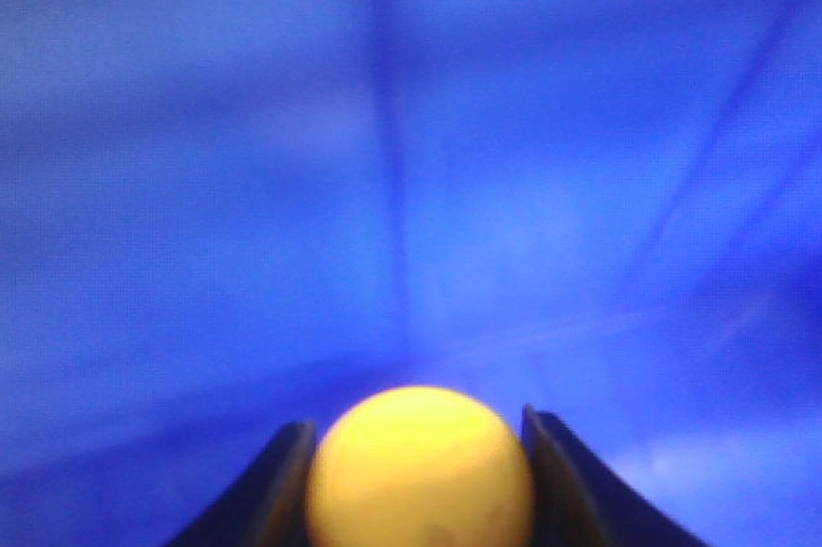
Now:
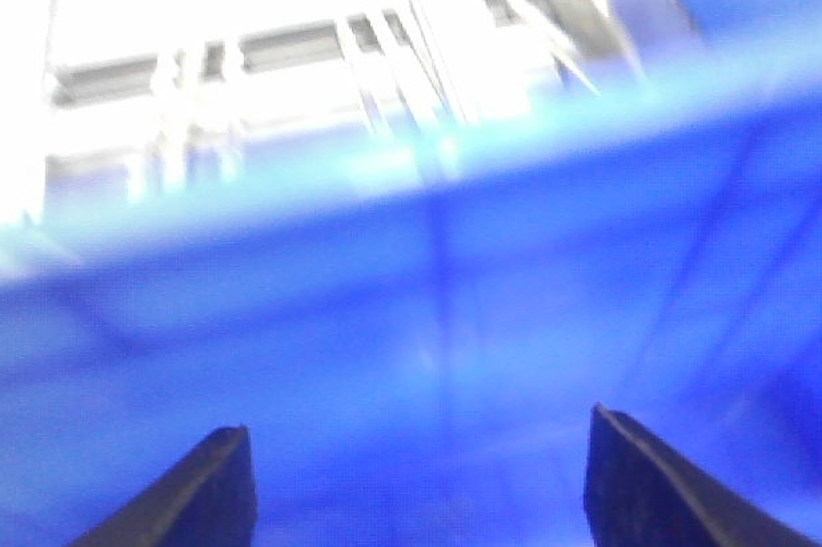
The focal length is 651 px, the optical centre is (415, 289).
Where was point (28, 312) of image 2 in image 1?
out of view
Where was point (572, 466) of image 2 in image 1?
[556, 378]
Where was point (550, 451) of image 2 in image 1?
[530, 361]
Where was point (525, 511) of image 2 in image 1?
hidden
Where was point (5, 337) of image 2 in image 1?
out of view
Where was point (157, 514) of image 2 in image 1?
on the gripper
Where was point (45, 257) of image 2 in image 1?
out of view
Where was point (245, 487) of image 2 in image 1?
on the gripper
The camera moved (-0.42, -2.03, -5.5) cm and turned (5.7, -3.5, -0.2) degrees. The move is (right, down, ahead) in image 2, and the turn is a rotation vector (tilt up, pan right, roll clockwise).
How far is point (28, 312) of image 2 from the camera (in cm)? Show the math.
Match in image 1: out of view, so can't triangulate
Estimated depth ≈ 12.9 cm
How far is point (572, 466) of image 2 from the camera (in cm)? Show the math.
Match in image 1: (556, 378)
Lens distortion: small
Corrected for the turn = (556, 378) rotated by (-5.7, 3.5, 0.2) degrees = (601, 448)
Parallax in x = 601 − 572 = 29 px
Pixels from centre = 601 − 415 = 186 px
Depth = (focal length × move right − pixels from centre × move ahead) ÷ parallax = (651 × (-0.42) − 186 × (-5.5)) ÷ 29 = (-273.42 − (-1023)) ÷ 29 = 749.58 ÷ 29 = 25.8 cm
